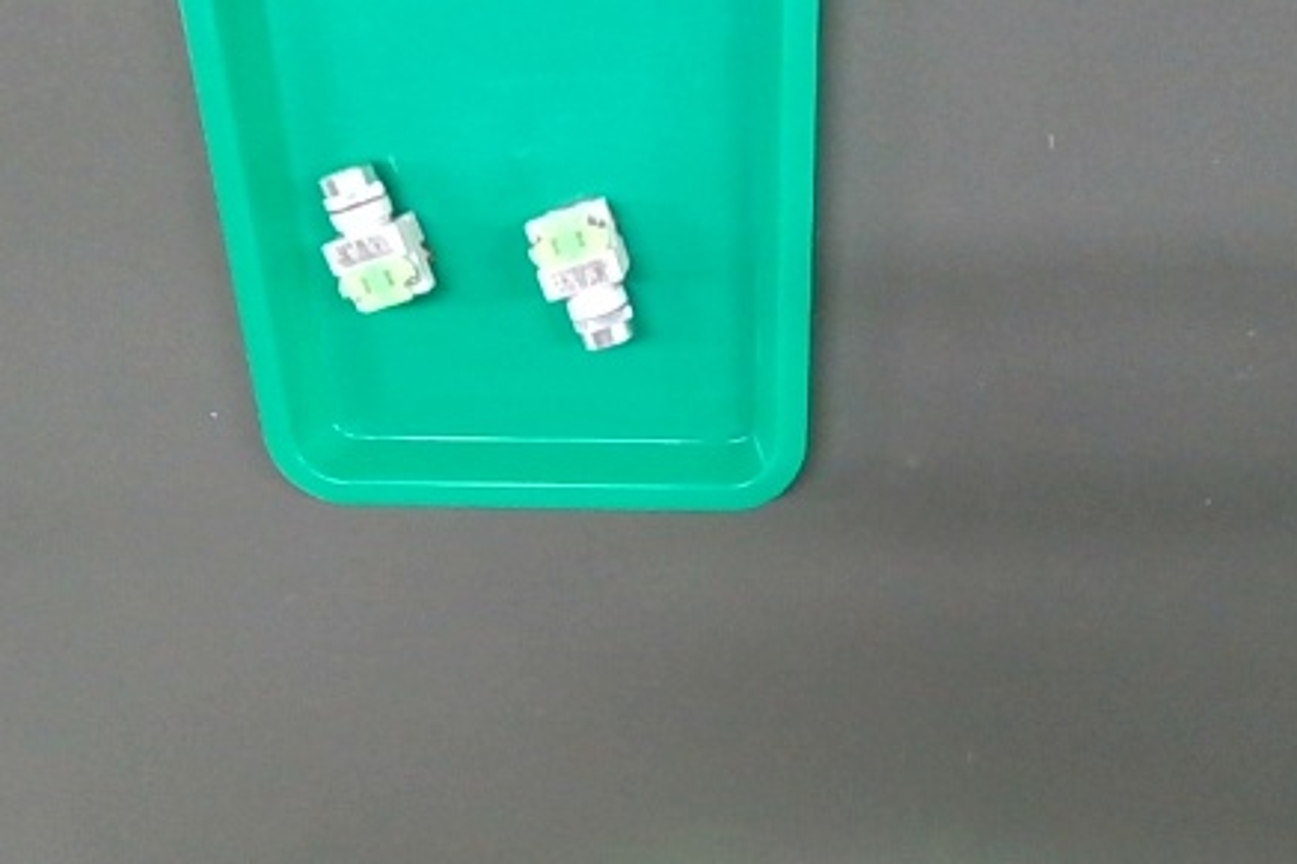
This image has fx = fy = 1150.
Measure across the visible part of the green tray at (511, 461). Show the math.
Real size ≈ 26.3 cm
Edges: (209, 152), (817, 152)
Size in the image = 817 - 209 = 608 px
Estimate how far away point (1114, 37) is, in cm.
47.8
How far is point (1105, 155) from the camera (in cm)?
49.9
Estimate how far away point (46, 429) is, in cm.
59.9
